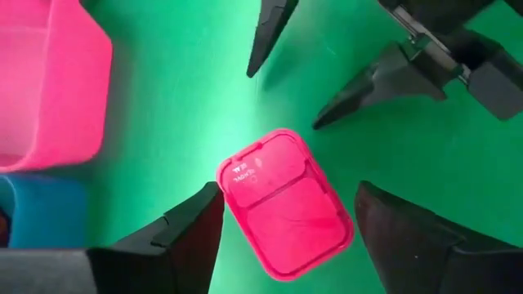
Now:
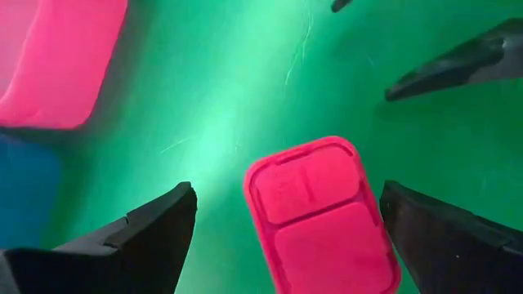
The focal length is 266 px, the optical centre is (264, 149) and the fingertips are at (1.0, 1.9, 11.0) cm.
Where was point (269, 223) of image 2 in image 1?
[240, 207]
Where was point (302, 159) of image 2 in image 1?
[258, 152]
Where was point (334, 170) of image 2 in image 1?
[283, 155]
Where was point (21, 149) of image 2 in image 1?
[49, 183]
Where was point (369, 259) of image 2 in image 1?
[324, 221]
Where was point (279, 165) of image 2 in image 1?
[240, 160]
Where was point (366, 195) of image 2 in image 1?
[313, 170]
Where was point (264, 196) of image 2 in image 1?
[232, 186]
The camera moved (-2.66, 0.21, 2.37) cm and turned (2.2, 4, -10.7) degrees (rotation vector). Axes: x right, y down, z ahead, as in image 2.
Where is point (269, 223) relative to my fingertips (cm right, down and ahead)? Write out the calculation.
Same point in image 1: (240, 207)
Lens distortion: small
Without the rotation = (240, 207) rotated by (-2.2, -4, 10.7) degrees = (209, 211)
Parallax in x = 209 − 269 = -60 px
Pixels from centre = 209 − 264 = -55 px
Depth = (focal length × move right − pixels from centre × move ahead) ÷ parallax = (266 × (-2.66) − (-55) × 2.37) ÷ (-60) = (-707.56 − (-130.35)) ÷ (-60) = -577.21 ÷ (-60) = 9.6 cm
Right of the camera = (x − centre x) × depth ÷ focal length = (269 − 264) × 9.6 ÷ 266 = 0.2 cm
Down from the camera = (y − centre y) × depth ÷ focal length = (223 − 149) × 9.6 ÷ 266 = 2.7 cm
Offset = (right, down, depth) − fingertips = (0.2, 2.7, 9.6) − (1.0, 1.9, 11.0) = (-0.8, 0.8, -1.4) cm
Would the fingertips close on that exact spot? yes
